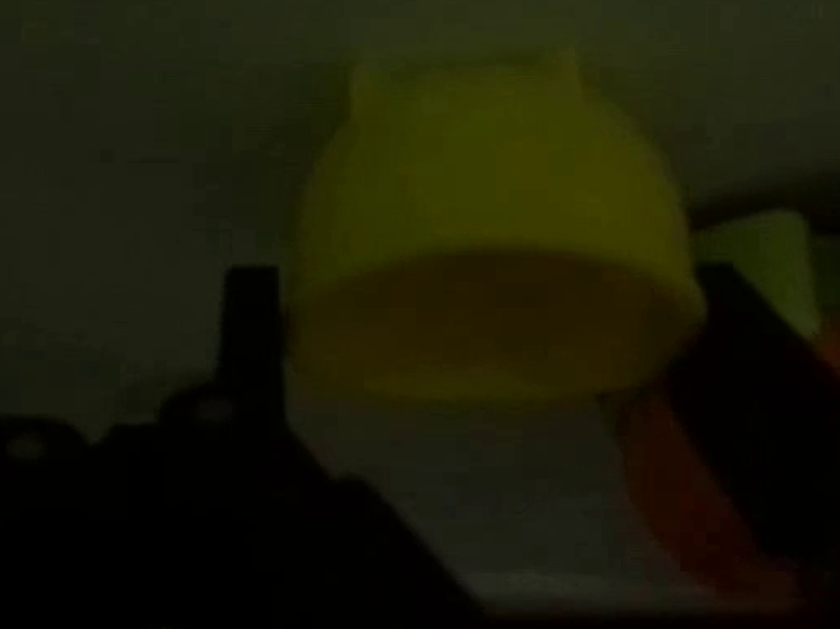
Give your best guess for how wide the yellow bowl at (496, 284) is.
5 cm.
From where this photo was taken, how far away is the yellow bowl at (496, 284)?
16 cm.
